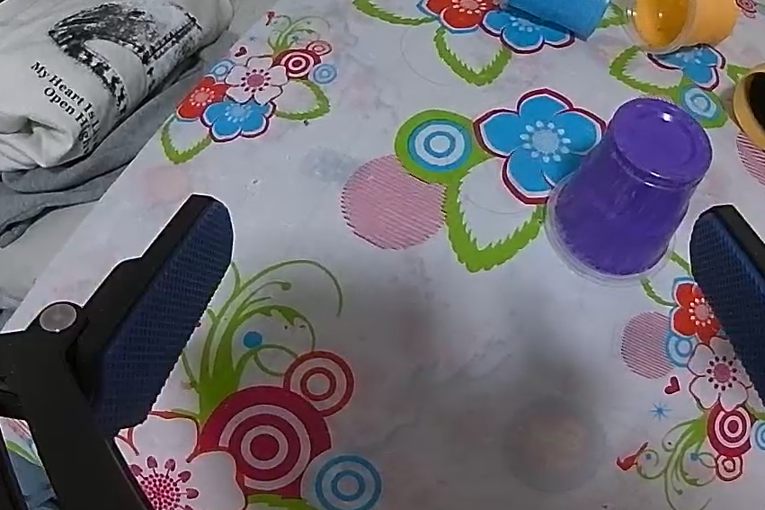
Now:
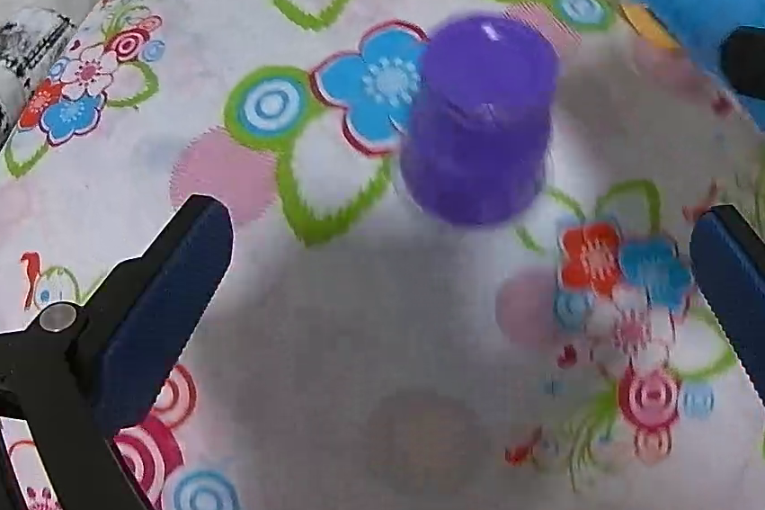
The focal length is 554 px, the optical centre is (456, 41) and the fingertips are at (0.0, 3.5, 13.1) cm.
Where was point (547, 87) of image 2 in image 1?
[701, 167]
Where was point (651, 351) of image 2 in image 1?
[735, 391]
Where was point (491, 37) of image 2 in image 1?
[664, 117]
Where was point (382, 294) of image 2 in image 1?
[528, 319]
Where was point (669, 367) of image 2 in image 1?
[747, 406]
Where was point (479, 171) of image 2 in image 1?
[635, 227]
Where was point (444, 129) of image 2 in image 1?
[614, 190]
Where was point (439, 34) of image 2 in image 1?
[627, 113]
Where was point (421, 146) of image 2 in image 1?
[579, 200]
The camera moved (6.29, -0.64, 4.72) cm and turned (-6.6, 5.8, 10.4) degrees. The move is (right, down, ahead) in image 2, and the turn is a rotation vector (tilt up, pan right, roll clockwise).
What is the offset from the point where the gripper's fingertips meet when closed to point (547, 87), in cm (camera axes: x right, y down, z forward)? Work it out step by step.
In image 1: (701, 167)
Lens distortion: too large to triangulate
Estimated depth: about 20.3 cm
Right of the camera = (x - centre x) * depth / focal length = (547 - 456) * 20.3 / 554 = 3.3 cm
Down from the camera = (y - centre y) * depth / focal length = (87 - 41) * 20.3 / 554 = 1.7 cm
From the fingertips = (right, down, depth) - fingertips = (3.3, 1.7, 20.3) - (0.0, 3.5, 13.1) = (3.3, -1.8, 7.2) cm
Between the fingers? no
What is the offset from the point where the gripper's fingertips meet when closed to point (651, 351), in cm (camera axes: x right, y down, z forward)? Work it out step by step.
In image 1: (735, 391)
Lens distortion: too large to triangulate
Estimated depth: about 19.8 cm
Right of the camera: about 8.3 cm
Down from the camera: about 13.2 cm
From the fingertips = (right, down, depth) - fingertips = (8.3, 13.2, 19.8) - (0.0, 3.5, 13.1) = (8.3, 9.7, 6.7) cm
Between the fingers? no
